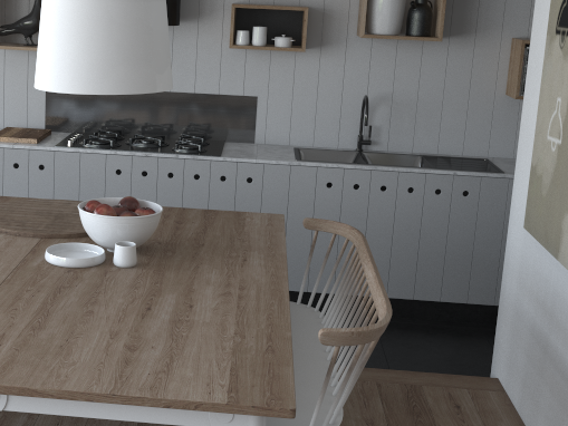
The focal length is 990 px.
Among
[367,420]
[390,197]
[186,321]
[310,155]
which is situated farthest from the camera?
[310,155]

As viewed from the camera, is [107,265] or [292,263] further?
[292,263]

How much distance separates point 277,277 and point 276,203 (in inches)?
90.8

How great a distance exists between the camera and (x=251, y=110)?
6183 mm

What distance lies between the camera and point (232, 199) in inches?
226

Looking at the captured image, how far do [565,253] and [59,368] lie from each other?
6.48 ft

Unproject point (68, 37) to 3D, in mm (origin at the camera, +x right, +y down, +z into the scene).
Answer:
(-653, -533, 2924)

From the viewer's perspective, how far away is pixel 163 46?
306 cm

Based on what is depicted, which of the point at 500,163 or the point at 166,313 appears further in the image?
the point at 500,163

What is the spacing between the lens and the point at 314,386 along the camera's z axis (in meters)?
3.29

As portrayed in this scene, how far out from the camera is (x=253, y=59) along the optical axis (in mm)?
6111

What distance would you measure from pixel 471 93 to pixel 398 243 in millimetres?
1095

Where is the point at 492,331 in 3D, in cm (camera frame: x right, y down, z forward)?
(117, 67, 581)

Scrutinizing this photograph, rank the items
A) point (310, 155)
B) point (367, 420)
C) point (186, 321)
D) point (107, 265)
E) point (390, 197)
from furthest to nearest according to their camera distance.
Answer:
point (310, 155)
point (390, 197)
point (367, 420)
point (107, 265)
point (186, 321)

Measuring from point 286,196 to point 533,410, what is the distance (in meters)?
2.07

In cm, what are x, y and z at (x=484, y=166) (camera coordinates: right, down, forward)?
(116, -27, 593)

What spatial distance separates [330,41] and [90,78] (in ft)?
11.0

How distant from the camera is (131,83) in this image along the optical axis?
2961 mm

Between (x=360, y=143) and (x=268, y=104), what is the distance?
621 mm

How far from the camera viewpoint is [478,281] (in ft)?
19.2

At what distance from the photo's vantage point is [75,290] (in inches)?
123

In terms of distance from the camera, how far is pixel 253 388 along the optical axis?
2.50m

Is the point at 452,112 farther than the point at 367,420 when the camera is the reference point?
Yes
